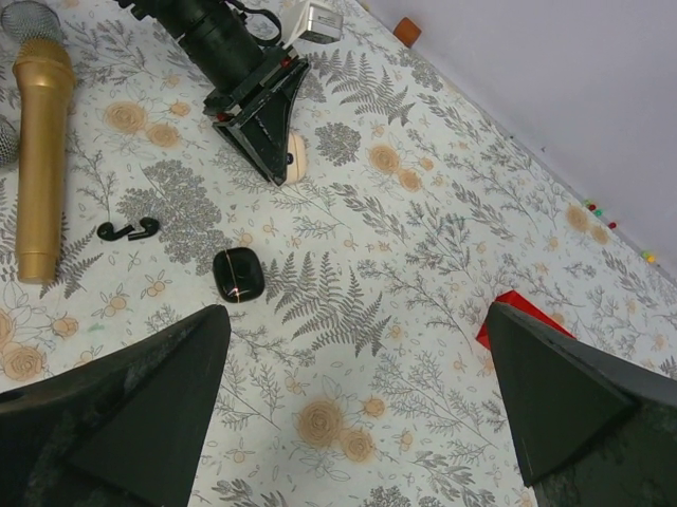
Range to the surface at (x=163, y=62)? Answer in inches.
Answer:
Around 20.5 inches.
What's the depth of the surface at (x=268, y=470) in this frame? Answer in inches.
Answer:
Around 15.7 inches.
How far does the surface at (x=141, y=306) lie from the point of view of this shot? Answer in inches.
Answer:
Around 16.5 inches.
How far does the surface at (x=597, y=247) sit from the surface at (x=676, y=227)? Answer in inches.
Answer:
Around 4.4 inches.
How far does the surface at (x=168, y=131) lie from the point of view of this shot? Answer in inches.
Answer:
Around 19.3 inches.
